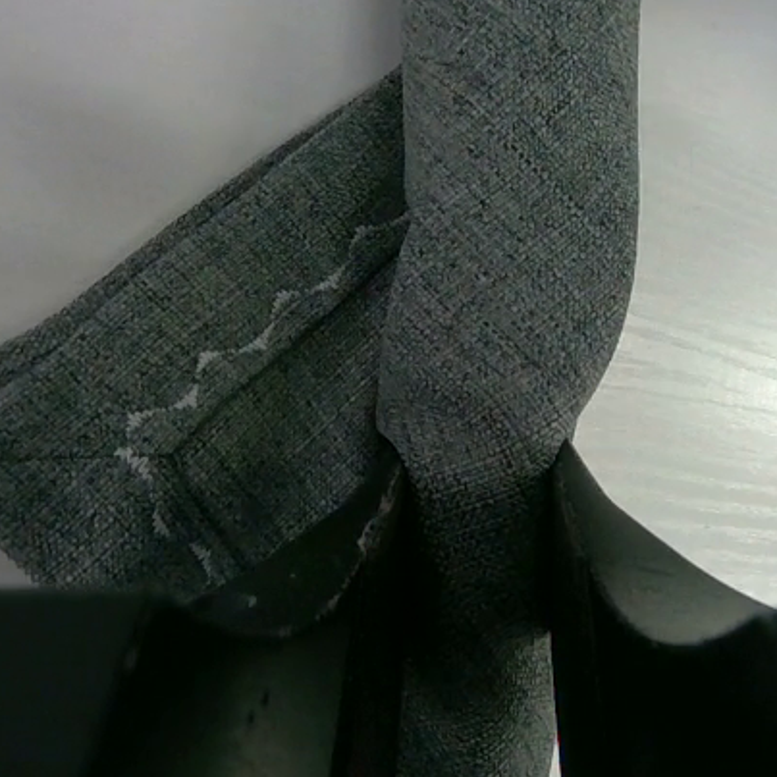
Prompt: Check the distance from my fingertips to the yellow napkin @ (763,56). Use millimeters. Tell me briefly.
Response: I'd need a view that shows the yellow napkin, and this one doesn't.

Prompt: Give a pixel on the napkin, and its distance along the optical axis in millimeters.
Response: (521,187), 131mm

